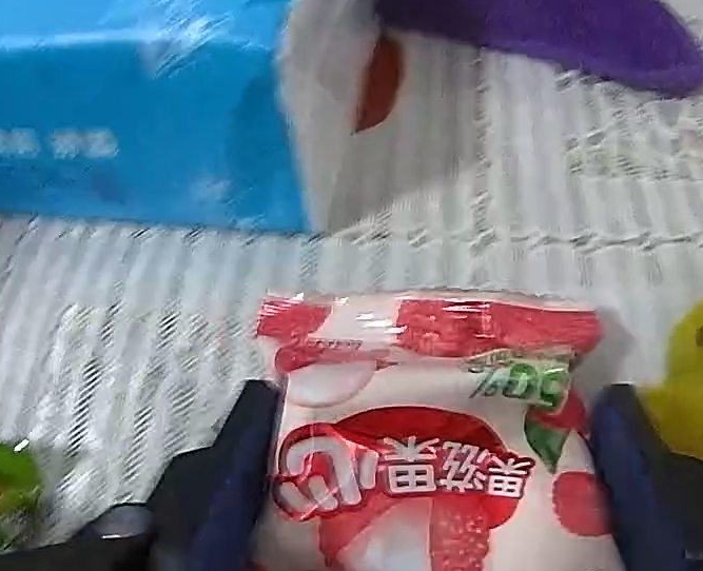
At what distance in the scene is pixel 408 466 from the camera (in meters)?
0.095

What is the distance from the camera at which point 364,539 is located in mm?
89

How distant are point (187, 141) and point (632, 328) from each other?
0.102m

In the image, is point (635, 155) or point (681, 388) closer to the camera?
point (681, 388)

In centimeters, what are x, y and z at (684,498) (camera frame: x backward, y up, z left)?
(-7.6, -3.0, -4.4)

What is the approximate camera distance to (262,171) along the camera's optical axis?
0.135 meters

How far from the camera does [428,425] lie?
0.325 feet

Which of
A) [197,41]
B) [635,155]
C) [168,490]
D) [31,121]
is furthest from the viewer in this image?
[635,155]

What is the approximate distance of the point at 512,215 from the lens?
150mm

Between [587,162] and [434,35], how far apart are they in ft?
0.222

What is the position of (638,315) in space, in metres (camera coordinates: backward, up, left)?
(-0.130, -0.007, -0.061)

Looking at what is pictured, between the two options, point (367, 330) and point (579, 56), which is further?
point (579, 56)

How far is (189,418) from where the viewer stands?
13.0 cm

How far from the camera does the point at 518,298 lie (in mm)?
118

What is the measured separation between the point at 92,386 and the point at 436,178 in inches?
3.79

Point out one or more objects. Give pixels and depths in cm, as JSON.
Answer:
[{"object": "puffy red-and-white snack pouch", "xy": [437, 484], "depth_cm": 9.4}]

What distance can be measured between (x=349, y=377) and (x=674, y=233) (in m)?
0.088

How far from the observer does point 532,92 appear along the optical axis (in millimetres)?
173
